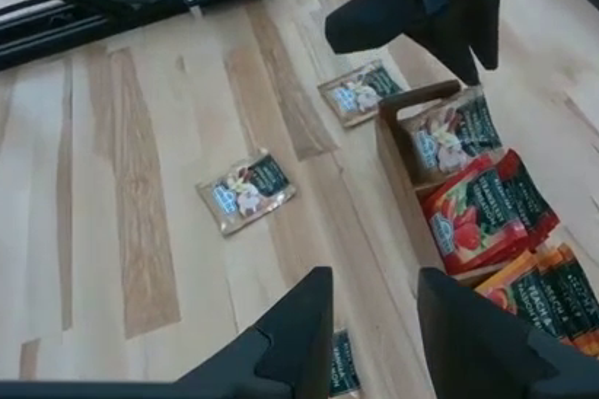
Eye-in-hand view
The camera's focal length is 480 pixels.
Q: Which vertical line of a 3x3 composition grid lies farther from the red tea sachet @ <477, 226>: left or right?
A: left
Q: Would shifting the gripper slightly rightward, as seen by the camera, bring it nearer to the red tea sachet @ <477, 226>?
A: yes
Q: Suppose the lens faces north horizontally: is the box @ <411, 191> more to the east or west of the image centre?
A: east
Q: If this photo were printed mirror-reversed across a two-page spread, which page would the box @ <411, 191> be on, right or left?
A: left
